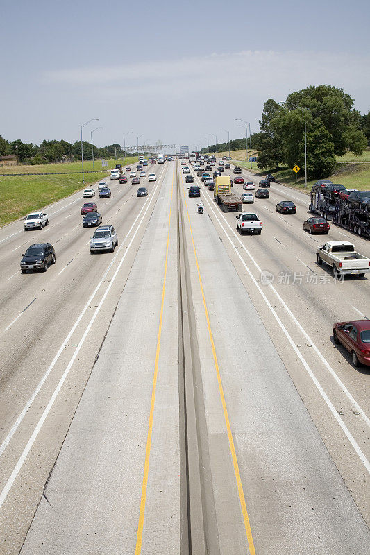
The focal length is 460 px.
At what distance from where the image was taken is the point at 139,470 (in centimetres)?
1052

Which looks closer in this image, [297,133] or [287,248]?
[287,248]

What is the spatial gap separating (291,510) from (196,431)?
3311mm

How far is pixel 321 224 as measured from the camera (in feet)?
124

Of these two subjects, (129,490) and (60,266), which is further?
(60,266)

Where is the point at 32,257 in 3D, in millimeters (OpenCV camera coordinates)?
(-10053, -1308, 30125)

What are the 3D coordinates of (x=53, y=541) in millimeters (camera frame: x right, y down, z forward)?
(-2497, 5028, 8672)

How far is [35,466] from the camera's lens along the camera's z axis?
10.9m

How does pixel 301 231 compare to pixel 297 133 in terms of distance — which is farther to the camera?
pixel 297 133

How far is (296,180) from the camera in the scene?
77.4 metres

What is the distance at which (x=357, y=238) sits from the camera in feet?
117

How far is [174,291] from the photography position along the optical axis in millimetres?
24438

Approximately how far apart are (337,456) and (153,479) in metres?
4.36

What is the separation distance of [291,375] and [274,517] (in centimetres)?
629

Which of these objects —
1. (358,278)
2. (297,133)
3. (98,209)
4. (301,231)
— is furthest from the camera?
(297,133)

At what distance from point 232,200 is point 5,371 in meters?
39.1

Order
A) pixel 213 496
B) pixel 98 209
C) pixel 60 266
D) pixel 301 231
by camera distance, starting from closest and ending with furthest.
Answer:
pixel 213 496 < pixel 60 266 < pixel 301 231 < pixel 98 209

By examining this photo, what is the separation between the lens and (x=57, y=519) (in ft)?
30.1

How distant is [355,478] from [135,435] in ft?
17.7

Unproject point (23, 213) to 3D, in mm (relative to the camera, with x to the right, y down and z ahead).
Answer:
(-21380, -8488, 60219)

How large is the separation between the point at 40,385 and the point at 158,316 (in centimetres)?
701

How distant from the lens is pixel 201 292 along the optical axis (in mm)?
24141

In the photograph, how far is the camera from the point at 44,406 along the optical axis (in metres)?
13.5
